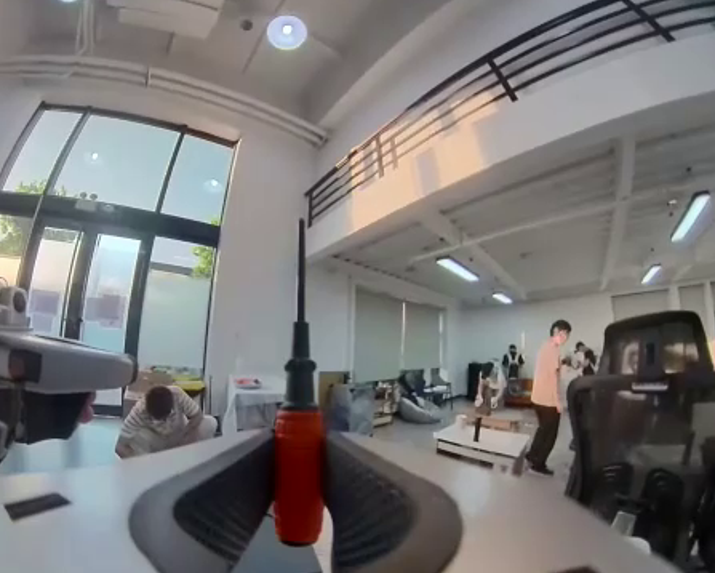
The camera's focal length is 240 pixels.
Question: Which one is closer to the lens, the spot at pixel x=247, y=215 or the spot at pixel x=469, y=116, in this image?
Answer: The spot at pixel x=469, y=116.

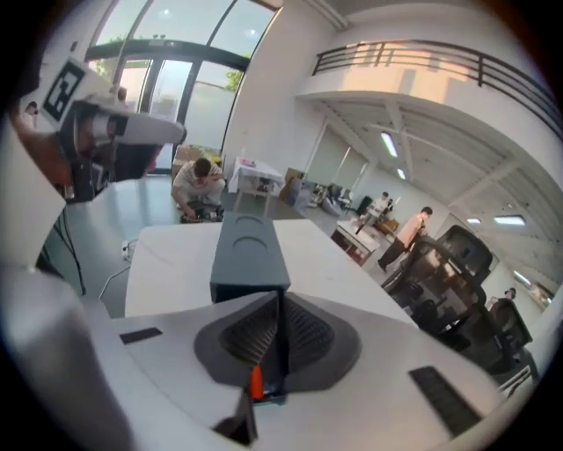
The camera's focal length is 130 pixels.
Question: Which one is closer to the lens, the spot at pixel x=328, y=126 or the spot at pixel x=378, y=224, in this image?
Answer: The spot at pixel x=328, y=126.

